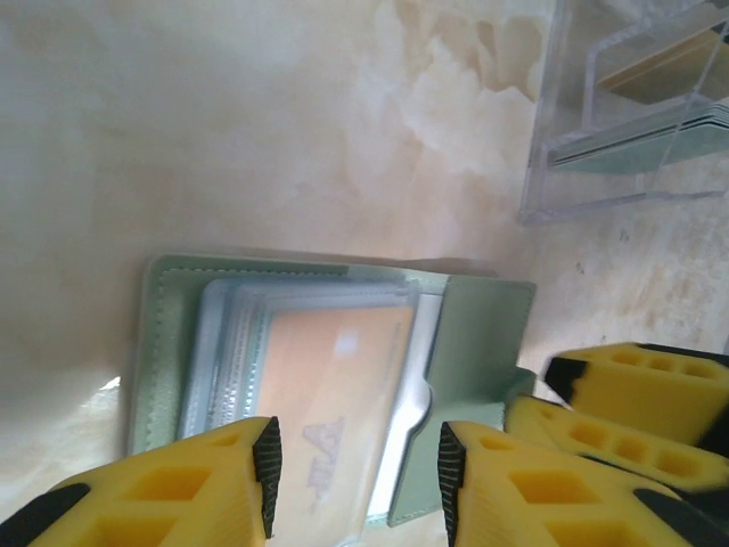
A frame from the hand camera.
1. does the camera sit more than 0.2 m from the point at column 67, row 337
No
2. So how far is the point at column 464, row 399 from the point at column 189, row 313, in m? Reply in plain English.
distance from the point at column 464, row 399 to the point at column 189, row 313 is roughly 0.123 m
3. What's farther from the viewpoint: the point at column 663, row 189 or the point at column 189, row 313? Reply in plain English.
As for the point at column 663, row 189 and the point at column 189, row 313, the farther away is the point at column 663, row 189.
